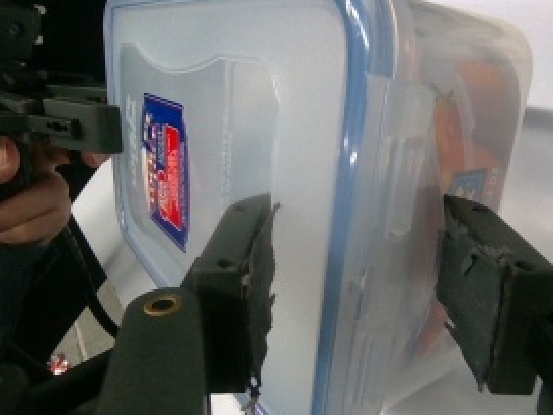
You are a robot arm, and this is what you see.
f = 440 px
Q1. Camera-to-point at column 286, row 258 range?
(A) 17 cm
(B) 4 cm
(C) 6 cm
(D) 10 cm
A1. (D)

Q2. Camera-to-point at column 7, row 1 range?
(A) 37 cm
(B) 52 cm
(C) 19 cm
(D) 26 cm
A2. (D)

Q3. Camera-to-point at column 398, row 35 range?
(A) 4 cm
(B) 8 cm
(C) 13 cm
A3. (B)

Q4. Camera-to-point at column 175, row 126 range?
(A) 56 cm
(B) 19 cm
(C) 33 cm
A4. (B)

